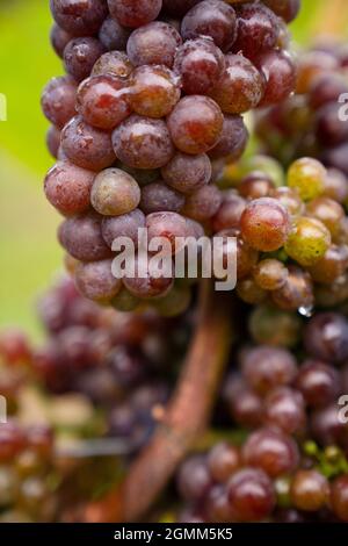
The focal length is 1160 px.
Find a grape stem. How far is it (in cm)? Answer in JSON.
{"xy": [176, 415], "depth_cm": 37.9}
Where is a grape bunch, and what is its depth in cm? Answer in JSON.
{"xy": [109, 359], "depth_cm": 42.7}
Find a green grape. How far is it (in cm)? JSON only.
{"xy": [307, 242], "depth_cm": 32.9}
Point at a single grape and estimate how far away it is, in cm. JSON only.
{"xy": [143, 143], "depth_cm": 30.4}
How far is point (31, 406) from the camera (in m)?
0.452
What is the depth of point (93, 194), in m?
0.313
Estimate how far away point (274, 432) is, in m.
0.356
